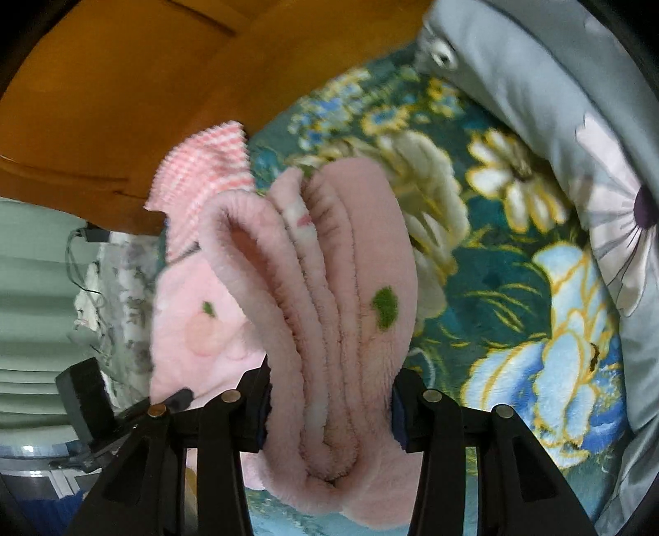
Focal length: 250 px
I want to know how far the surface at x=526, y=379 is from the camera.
135 millimetres

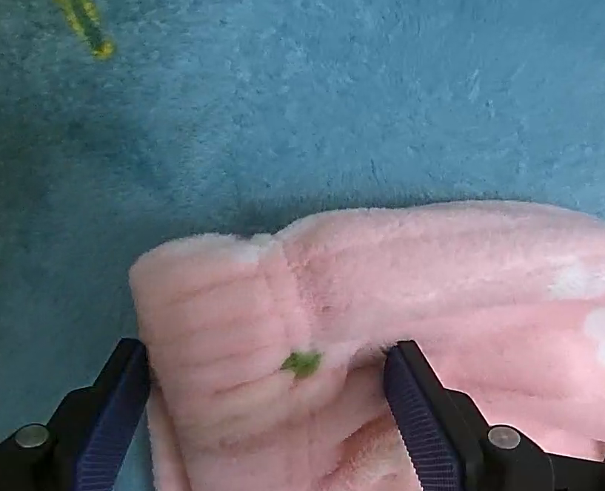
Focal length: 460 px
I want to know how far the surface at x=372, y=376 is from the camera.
117 millimetres

